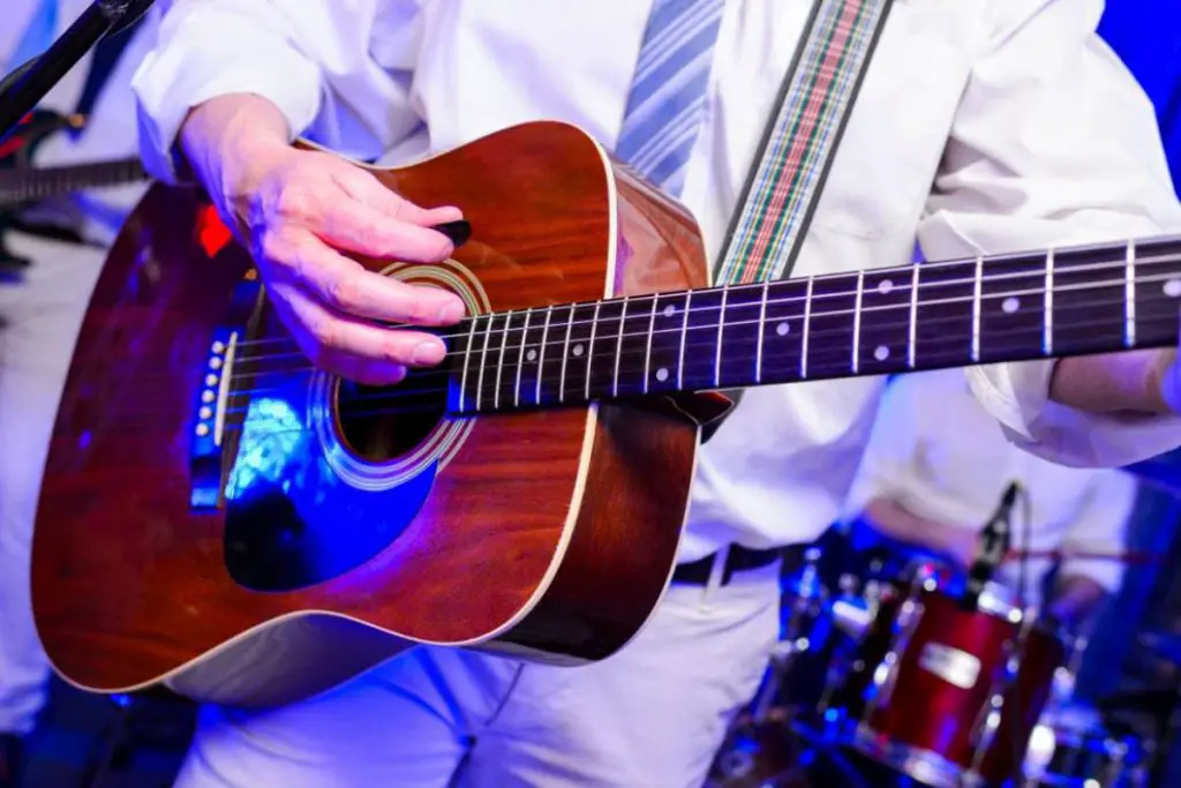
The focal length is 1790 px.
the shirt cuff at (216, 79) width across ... 11.6 cm
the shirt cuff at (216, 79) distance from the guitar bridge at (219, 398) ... 20.3 cm
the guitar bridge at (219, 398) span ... 15.1 cm
